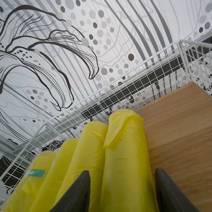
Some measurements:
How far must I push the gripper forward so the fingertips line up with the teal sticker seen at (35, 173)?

About 49 millimeters along the axis.

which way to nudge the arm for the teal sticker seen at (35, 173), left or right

Should be left.

